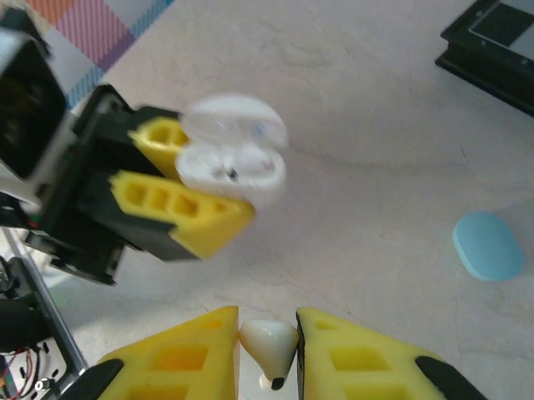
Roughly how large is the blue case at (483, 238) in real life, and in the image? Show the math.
Actual size ~ 5.8 cm
Edge pixels: (471, 213), (504, 280)
Size in pixels = sqrt((504 - 471)**2 + (280 - 213)**2) = 75 px
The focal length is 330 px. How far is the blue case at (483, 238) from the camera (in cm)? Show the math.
Distance = focal length * actual size / size in pixels = 330 * 5.8 / 75 = 25.5 cm
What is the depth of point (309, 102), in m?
0.400
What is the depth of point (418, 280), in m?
0.298
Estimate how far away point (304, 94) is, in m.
0.406
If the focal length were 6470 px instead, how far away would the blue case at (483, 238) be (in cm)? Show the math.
Distance = focal length * actual size / size in pixels = 6470 * 5.8 / 75 = 500.3 cm
